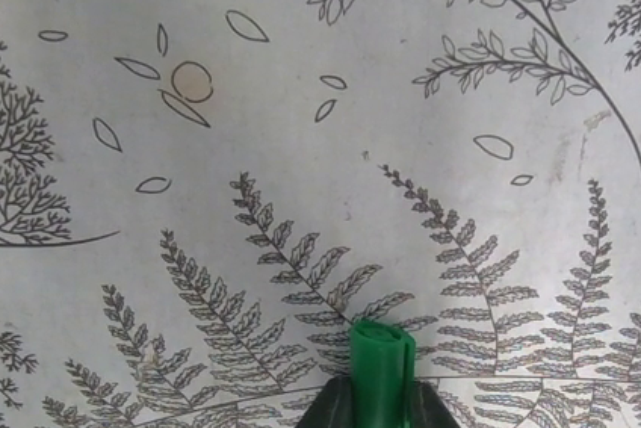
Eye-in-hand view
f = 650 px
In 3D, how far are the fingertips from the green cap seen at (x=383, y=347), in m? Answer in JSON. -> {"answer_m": 0.015}
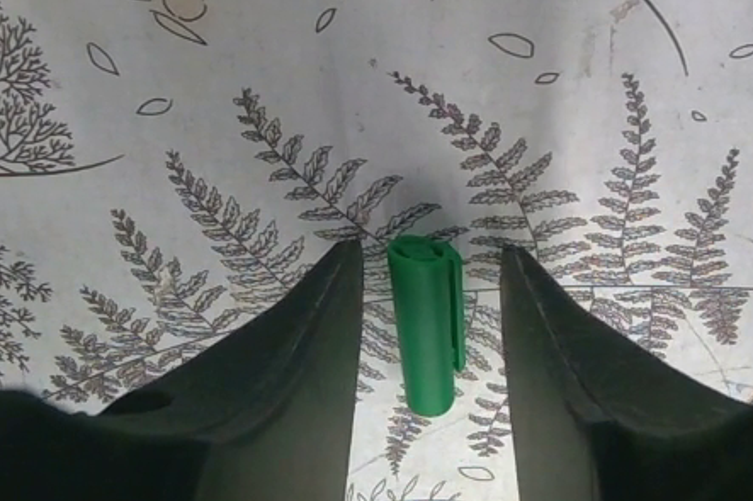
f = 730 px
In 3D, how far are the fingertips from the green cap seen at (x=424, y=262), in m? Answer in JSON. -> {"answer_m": 0.008}
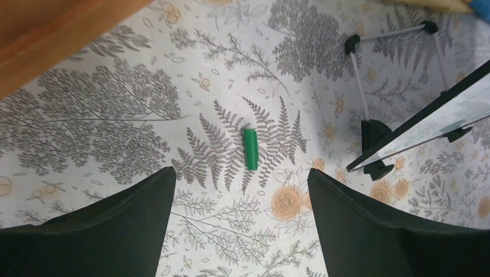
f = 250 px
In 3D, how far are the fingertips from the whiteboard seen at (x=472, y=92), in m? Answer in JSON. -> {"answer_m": 0.165}
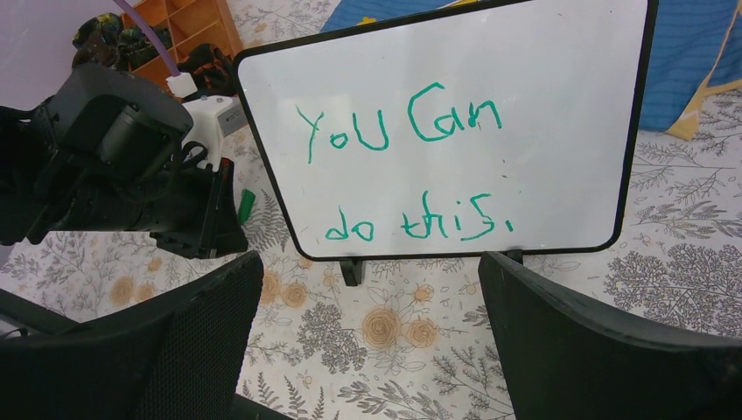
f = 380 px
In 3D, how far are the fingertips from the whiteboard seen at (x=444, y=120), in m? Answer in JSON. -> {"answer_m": 0.176}
